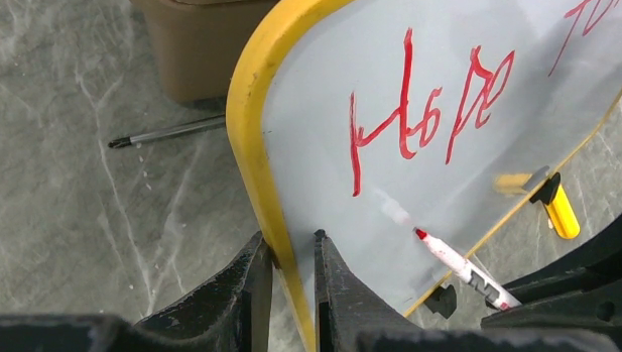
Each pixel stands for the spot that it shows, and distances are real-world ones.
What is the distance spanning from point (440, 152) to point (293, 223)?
0.243ft

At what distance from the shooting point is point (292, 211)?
122 mm

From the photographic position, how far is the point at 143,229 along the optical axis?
292mm

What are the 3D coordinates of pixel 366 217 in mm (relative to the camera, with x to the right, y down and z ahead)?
(20, 15, 158)

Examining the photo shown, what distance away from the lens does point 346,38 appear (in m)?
0.096

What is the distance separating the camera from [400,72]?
118 millimetres

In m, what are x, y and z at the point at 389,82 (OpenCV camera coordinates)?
(0.021, -0.025, 0.118)

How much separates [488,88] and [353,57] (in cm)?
8.4

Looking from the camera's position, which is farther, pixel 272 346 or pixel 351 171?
pixel 272 346

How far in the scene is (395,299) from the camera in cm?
25.8

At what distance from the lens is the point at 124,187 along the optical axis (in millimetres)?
292

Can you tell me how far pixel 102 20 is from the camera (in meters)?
0.306

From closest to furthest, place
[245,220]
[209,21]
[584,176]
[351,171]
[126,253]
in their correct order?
[351,171]
[209,21]
[126,253]
[245,220]
[584,176]

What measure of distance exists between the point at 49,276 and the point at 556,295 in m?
0.292

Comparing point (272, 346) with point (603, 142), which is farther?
point (603, 142)

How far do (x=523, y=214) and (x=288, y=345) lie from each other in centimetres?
24.7

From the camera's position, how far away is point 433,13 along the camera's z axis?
113mm
